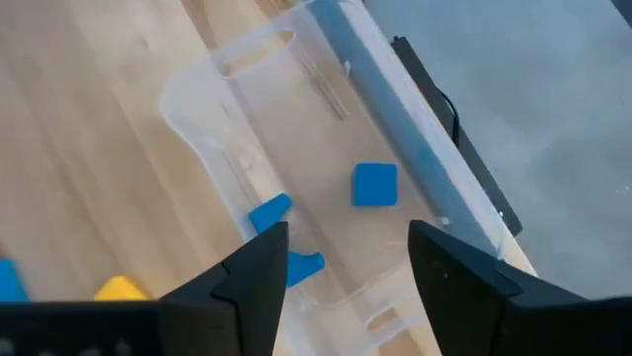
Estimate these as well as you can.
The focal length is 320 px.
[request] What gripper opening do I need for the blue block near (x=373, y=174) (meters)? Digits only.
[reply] 0.031
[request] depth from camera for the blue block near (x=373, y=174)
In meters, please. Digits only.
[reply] 0.231
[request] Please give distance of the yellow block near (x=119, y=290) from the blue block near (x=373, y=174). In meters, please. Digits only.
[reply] 0.208
